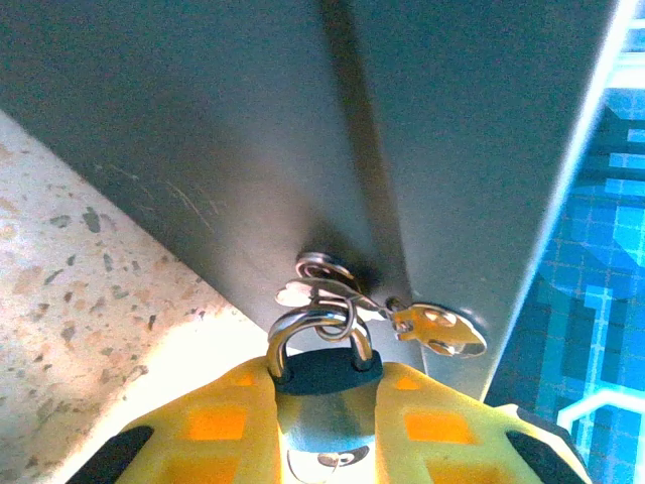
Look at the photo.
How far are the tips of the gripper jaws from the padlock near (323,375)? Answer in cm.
It measures 1.0 cm.

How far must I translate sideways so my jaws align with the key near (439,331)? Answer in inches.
Around 0.9 in right.

